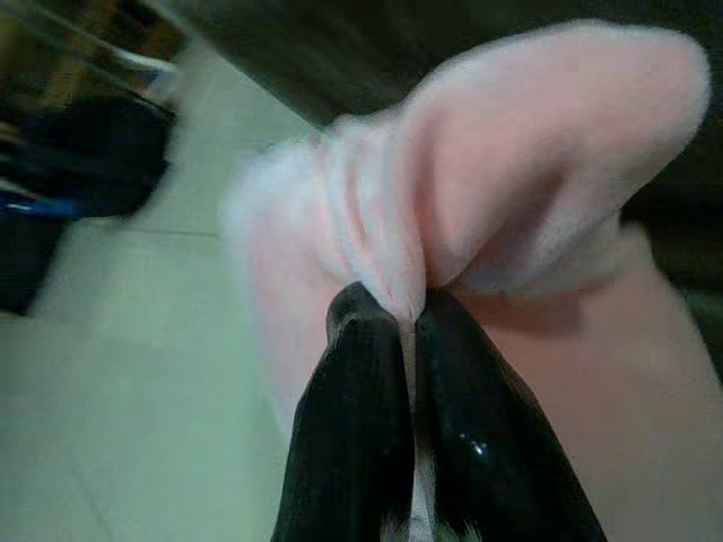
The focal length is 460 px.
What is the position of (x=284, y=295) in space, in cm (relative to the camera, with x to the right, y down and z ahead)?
(-2.4, 0.8, 13.6)

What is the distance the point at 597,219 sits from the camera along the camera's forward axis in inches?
3.02

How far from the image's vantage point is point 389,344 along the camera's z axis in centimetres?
7.2

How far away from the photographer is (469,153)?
2.79 inches

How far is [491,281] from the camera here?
0.098 meters

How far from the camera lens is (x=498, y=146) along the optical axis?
6.9 cm

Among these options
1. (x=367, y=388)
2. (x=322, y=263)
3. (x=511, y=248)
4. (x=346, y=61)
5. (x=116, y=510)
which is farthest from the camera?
(x=116, y=510)

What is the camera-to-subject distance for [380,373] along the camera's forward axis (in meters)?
0.067

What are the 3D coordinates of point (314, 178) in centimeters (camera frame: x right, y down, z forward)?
(-1.4, -2.5, 12.5)

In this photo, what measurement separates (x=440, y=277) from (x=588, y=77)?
0.130 feet

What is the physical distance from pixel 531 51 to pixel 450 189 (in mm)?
25

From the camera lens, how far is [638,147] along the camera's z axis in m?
0.068

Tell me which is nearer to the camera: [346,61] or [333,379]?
[333,379]

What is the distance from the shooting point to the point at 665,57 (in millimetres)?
66

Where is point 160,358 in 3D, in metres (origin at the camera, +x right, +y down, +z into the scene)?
(-0.389, 0.169, 0.866)

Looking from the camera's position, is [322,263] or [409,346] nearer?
[409,346]

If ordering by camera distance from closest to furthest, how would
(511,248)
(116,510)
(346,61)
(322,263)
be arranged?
(511,248) < (322,263) < (346,61) < (116,510)

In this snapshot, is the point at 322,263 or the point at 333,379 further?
the point at 322,263

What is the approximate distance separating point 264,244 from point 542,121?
93 mm

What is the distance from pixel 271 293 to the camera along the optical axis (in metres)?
0.140

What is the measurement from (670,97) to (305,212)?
8.4cm
